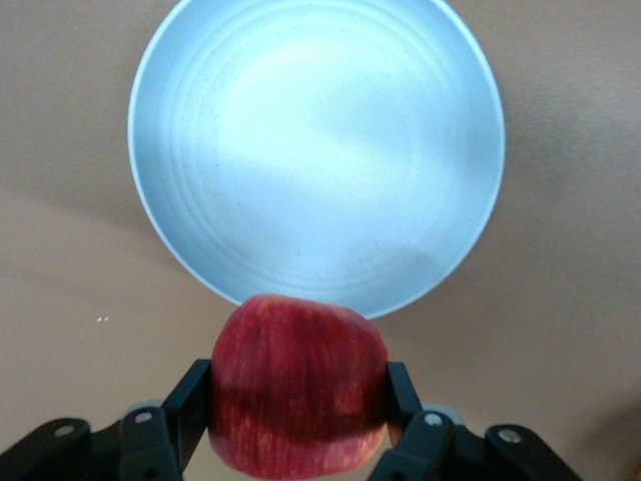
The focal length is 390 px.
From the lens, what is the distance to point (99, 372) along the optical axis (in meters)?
0.329

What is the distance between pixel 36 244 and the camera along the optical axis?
0.903ft

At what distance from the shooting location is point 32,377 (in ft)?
1.109

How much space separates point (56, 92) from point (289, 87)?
0.140m

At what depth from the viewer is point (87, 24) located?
209 mm

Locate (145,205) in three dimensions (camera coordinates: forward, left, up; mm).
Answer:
(223, 103, 22)

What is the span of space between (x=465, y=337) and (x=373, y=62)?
0.644 ft

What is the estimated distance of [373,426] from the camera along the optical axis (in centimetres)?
13.6

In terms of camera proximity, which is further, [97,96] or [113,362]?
[113,362]

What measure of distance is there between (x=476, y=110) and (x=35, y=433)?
21.4 cm

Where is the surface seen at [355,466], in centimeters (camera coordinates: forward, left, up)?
(13.5, -1.1, -7.8)

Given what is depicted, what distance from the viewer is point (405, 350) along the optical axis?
0.291m

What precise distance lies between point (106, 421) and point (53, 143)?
0.257 metres

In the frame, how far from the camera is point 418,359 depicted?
0.964 feet

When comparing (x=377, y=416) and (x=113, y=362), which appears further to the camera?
(x=113, y=362)

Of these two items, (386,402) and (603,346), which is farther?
(603,346)

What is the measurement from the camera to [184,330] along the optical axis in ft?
0.983

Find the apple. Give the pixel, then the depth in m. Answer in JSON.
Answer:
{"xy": [298, 382], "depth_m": 0.126}

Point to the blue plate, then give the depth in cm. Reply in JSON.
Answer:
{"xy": [317, 151], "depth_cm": 22.5}
